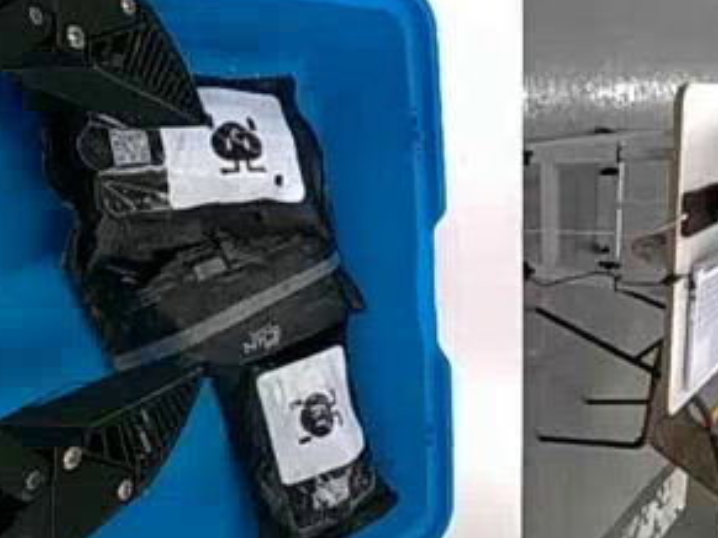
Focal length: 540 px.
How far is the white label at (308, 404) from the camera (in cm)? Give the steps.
Real size ~ 6.3 cm
Edges: (298, 363), (326, 471)
Size in the image = sqrt((326 - 298)**2 + (471 - 363)**2) = 112 px
Distance from the camera = focal length * real size / size in the image = 540 * 6.3 / 112 = 30.4 cm
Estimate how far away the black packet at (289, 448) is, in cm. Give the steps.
Real size ~ 6.9 cm
Edges: (243, 463), (361, 427)
Size in the image = sqrt((361 - 243)**2 + (463 - 427)**2) = 123 px
Distance from the camera = focal length * real size / size in the image = 540 * 6.9 / 123 = 30.3 cm
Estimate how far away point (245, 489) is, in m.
0.312
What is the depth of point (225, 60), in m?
0.274
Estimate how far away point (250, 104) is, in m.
0.257
